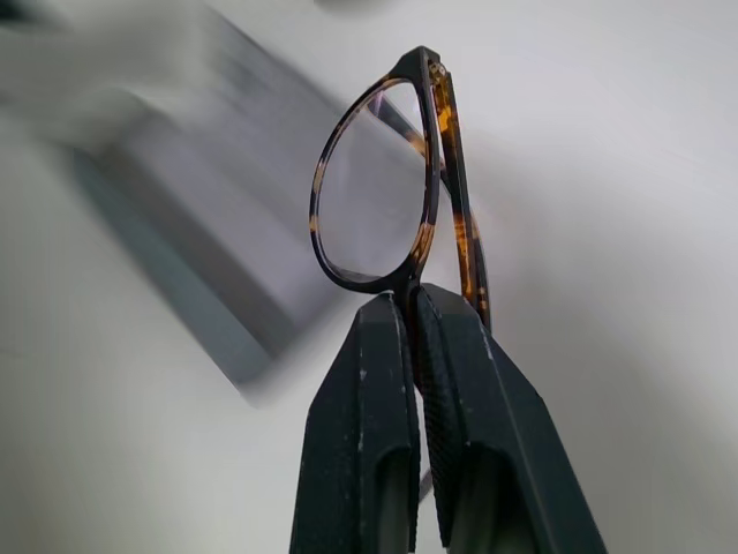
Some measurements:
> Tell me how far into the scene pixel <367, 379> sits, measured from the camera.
Looking through the camera, pixel <367, 379> is about 6.7cm away.
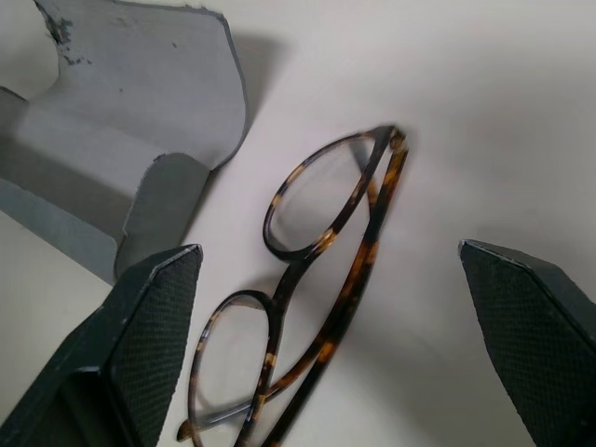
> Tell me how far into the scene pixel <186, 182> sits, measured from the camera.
Looking through the camera, pixel <186, 182> is about 15.2cm away.
